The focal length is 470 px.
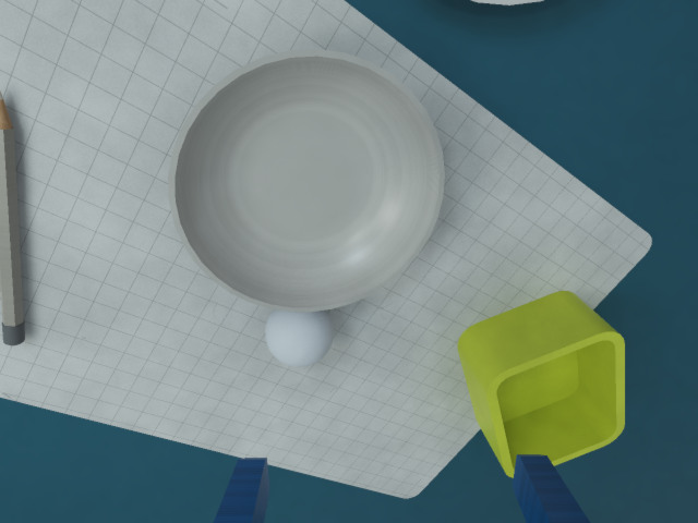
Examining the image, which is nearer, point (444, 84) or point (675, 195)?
point (444, 84)

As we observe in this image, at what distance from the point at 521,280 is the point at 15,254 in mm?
313

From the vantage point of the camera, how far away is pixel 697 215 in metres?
0.344

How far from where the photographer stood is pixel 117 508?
37.2 centimetres

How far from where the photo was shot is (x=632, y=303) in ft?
1.230

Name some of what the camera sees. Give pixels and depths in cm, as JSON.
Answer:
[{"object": "ball", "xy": [299, 336], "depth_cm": 27.5}, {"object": "bin", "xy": [551, 392], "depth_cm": 40.3}]

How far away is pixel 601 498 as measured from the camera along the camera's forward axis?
51.3 cm

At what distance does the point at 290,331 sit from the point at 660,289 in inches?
11.66

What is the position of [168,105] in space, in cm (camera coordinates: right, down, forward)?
(-9.0, -7.8, 23.8)

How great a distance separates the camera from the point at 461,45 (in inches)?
9.96

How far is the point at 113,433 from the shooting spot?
1.098 ft

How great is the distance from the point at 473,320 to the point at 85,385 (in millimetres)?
269

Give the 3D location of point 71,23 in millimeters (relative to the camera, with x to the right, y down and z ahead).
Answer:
(-125, -107, 214)

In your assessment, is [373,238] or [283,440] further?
[283,440]

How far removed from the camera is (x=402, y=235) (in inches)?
10.93

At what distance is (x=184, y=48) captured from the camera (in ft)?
0.746

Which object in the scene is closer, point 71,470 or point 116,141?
point 116,141
